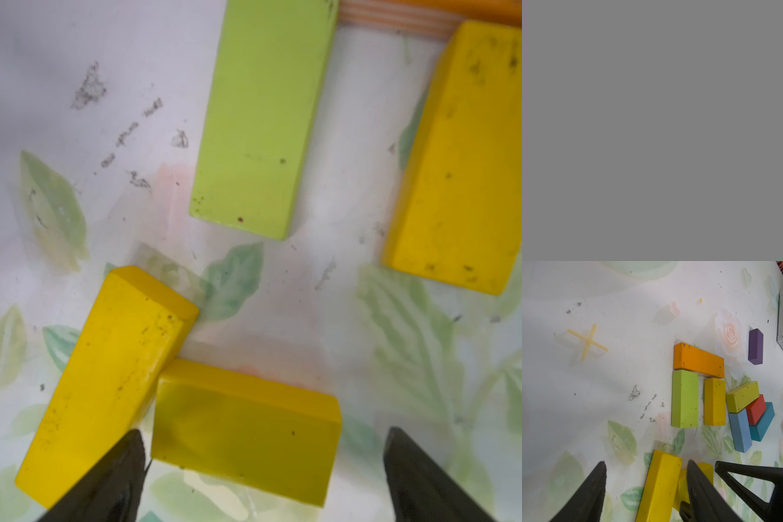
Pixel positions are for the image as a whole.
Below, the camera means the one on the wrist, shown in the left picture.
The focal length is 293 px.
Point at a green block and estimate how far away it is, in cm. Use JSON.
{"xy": [260, 112], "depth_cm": 8.1}
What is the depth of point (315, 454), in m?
0.093
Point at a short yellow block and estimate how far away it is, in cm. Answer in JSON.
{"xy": [246, 433], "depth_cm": 9.5}
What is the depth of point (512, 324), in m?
0.091
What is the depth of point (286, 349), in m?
0.104
